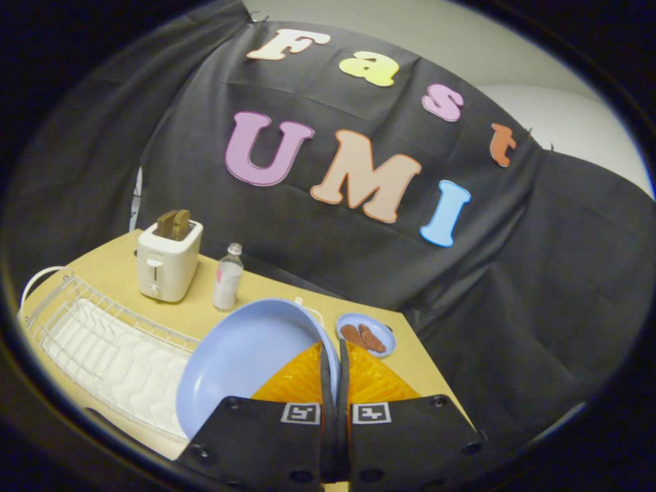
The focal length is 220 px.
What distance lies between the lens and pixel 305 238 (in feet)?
2.705

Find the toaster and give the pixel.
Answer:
(168, 263)

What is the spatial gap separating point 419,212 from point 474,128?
55.0 centimetres

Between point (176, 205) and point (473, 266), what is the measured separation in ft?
4.283

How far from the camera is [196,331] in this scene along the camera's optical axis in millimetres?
401

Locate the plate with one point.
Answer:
(237,359)

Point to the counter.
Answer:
(113,273)

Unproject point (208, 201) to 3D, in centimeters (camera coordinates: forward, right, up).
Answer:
(75.1, -45.4, 19.9)

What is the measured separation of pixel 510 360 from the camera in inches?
22.32

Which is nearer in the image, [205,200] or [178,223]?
[178,223]

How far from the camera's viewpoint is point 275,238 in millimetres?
820

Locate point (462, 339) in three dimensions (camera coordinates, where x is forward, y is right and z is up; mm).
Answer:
(840, 641, -508)

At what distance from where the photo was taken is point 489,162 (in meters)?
0.749

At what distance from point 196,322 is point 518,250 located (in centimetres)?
123.9

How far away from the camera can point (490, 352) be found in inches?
26.61

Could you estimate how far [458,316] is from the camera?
926mm

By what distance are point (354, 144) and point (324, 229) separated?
37.1cm

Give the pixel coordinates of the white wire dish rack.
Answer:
(106, 348)

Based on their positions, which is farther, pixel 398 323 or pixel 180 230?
pixel 398 323

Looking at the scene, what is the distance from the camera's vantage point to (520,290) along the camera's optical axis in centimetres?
68.3

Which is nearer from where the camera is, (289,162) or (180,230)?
(180,230)
